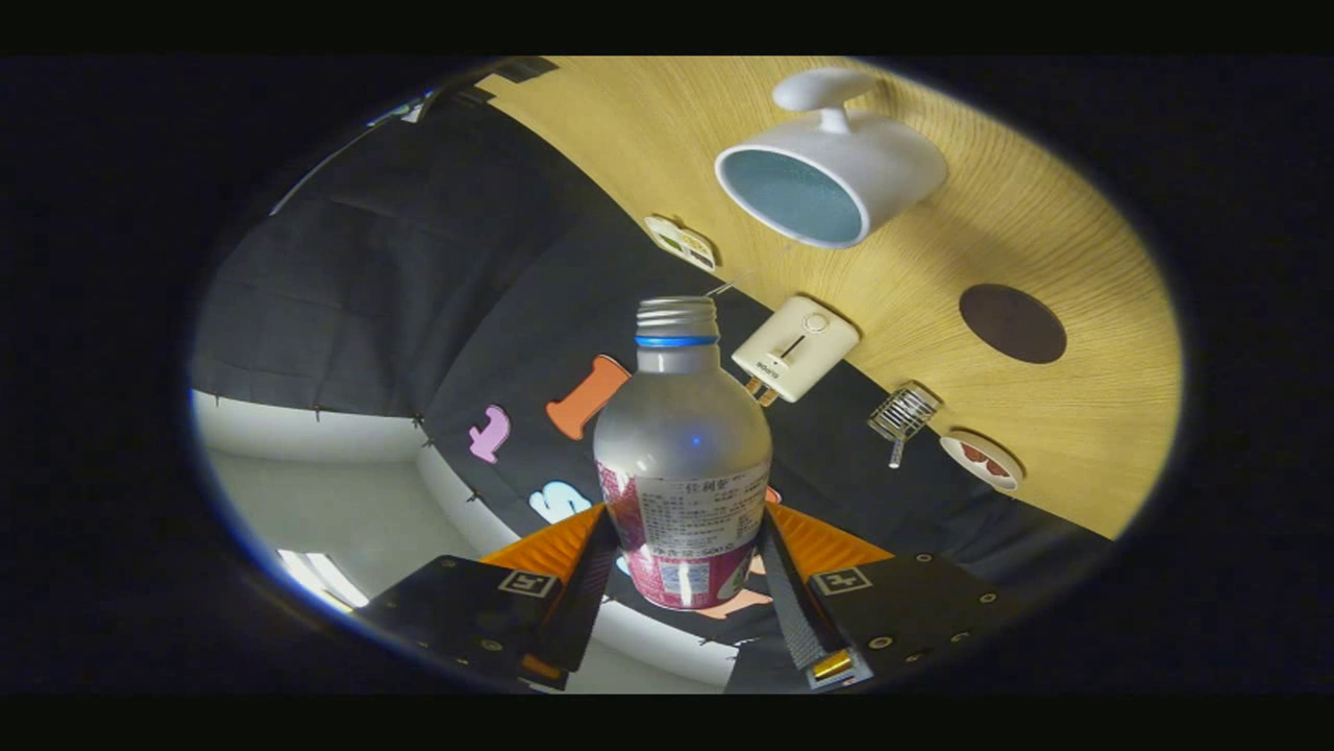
the bottle seen at (683, 444) breadth (mm)	56
